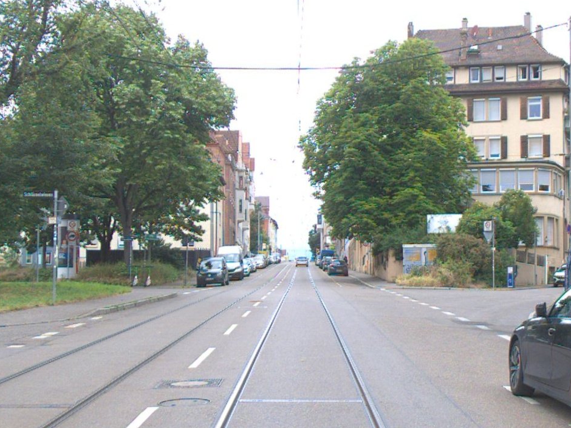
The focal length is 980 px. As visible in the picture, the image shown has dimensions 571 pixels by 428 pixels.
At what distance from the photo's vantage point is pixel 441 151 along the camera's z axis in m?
70.4

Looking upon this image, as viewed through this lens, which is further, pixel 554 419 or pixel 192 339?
pixel 192 339

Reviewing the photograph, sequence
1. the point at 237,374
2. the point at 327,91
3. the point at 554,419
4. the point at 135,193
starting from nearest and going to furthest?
the point at 554,419 → the point at 237,374 → the point at 135,193 → the point at 327,91

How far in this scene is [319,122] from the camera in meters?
75.1

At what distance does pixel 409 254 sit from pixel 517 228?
8.70m

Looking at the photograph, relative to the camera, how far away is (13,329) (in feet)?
72.9

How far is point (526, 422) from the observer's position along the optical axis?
9210mm

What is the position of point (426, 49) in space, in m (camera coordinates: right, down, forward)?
(10.63, -11.79, 73.77)

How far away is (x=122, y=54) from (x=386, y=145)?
2322 centimetres

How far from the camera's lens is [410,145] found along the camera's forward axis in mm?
72773

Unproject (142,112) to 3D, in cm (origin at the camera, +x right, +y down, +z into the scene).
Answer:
(-784, -534, 5459)

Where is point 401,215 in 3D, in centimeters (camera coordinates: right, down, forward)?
(825, 13, 6910)

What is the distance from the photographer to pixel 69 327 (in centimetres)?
2222

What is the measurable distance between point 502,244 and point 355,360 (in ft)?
176

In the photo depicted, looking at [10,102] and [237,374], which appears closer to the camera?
[237,374]

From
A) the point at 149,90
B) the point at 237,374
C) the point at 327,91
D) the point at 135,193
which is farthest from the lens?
the point at 327,91

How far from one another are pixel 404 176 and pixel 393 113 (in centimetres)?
494

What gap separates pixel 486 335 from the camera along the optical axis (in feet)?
69.9

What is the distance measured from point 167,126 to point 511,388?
44230 millimetres

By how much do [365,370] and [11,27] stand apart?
66.0 ft

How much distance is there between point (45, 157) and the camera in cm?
3324

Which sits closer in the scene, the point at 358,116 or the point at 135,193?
the point at 135,193

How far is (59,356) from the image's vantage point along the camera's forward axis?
52.4ft
